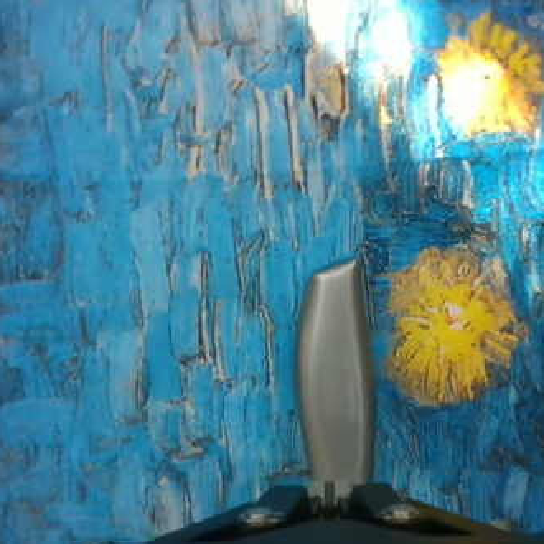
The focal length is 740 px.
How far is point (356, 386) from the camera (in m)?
0.309
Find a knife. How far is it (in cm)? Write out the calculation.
Position in the image: (338, 378)
Opposite edges: (296, 380), (372, 375)
Size in pixels = √((372 − 296)² + (380 − 375)²) = 76 px
Physical size ≈ 3.2 cm
Depth = focal length × physical size ÷ size in pixels = 740 × 3.2 ÷ 76 = 31.2 cm
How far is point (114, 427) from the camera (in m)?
0.322
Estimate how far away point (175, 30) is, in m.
0.308
